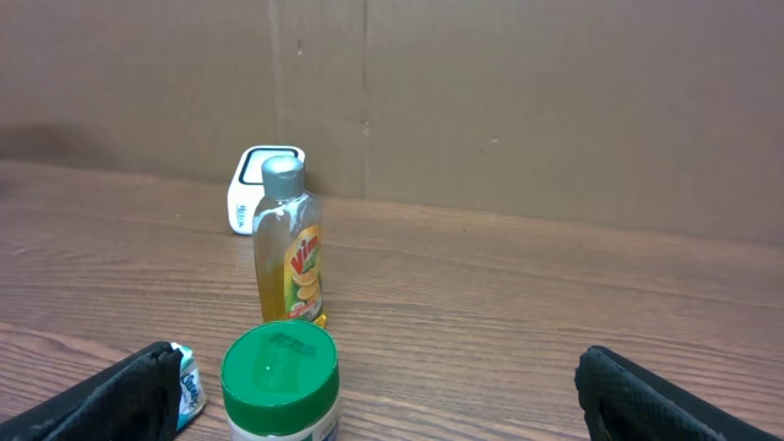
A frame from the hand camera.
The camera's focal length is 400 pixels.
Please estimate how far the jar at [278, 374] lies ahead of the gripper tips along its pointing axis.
About 3.4 inches
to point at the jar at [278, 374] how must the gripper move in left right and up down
2.3 inches to the left / 3.7 inches down
